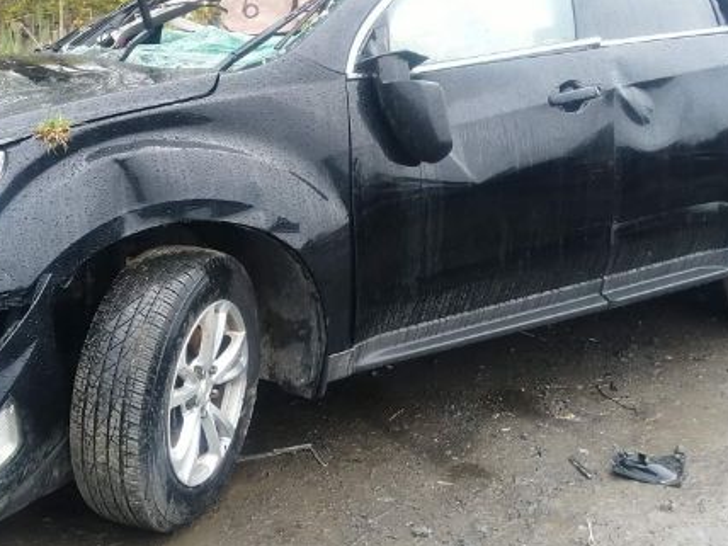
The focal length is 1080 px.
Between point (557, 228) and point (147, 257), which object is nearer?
point (147, 257)

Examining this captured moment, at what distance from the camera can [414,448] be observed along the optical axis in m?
3.65

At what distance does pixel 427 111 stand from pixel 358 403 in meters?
1.24

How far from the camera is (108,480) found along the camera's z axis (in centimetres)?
274

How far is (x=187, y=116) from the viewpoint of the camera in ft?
9.47

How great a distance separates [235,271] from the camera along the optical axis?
9.88ft

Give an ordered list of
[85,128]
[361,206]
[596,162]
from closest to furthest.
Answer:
1. [85,128]
2. [361,206]
3. [596,162]

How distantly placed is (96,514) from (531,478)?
4.45 feet

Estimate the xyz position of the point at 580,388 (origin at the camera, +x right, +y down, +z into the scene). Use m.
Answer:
(0.82, 0.44, 4.23)

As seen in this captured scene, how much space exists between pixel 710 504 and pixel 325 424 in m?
1.25

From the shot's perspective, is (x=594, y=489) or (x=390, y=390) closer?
(x=594, y=489)

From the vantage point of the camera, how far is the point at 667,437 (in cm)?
386

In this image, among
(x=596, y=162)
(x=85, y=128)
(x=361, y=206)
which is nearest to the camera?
(x=85, y=128)

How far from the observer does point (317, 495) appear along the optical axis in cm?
331

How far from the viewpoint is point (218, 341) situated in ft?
9.86

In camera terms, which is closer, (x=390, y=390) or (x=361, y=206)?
(x=361, y=206)

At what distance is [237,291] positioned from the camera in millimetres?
3025

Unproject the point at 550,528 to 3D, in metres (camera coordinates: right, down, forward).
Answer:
(0.53, 0.73, 3.21)

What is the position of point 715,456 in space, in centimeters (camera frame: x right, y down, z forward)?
(117, 61, 374)

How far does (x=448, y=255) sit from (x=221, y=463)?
973 mm

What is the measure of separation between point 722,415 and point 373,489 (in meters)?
1.46

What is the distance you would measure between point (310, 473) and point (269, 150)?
1070 millimetres

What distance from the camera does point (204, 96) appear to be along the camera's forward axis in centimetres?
295
